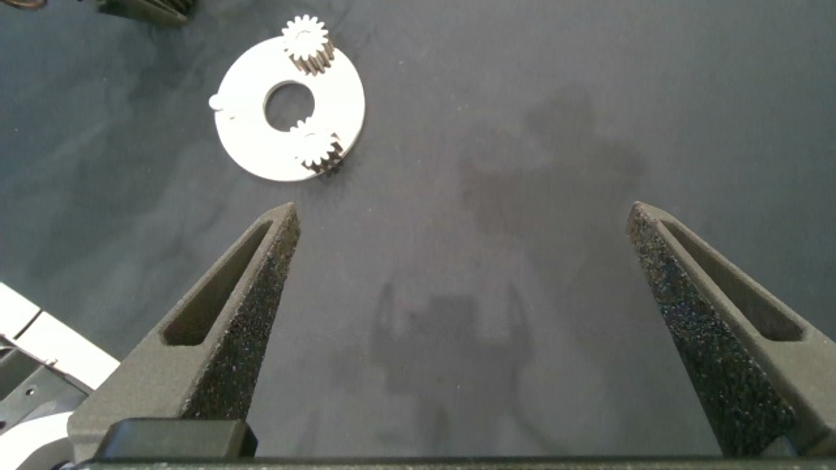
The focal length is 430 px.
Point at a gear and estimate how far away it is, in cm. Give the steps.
Position in the image: (308, 46)
Edges: (290, 57), (327, 32)
Size in the image = sqrt((327 - 290)**2 + (57 - 32)**2) = 45 px
Physical size ~ 3.8 cm
Distance = focal length * physical size / size in the image = 430 * 3.8 / 45 = 36.3 cm
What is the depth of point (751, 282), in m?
0.089
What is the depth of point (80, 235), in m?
0.393
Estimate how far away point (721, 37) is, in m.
0.374
